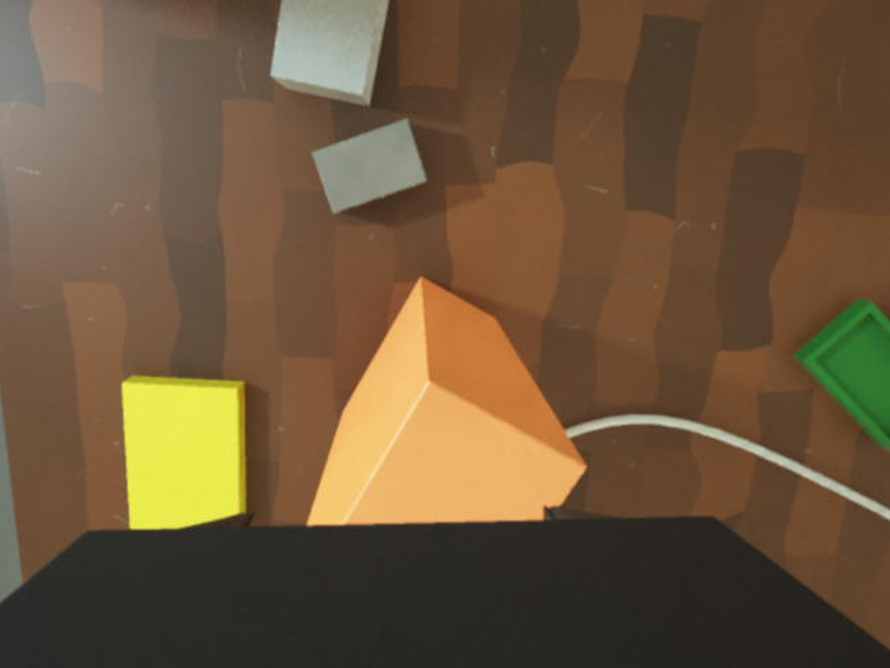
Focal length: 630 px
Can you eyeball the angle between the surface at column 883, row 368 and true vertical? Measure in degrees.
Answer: 90
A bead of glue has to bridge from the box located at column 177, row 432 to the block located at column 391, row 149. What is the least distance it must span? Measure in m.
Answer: 0.14
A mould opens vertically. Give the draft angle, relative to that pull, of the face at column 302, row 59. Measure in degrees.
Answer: 90
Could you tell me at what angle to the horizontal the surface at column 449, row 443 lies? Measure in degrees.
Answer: 0
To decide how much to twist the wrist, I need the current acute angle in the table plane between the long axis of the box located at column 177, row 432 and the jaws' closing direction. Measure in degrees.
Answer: 86
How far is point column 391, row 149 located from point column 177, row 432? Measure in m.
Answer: 0.25
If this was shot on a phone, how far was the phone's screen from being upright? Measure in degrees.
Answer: 77
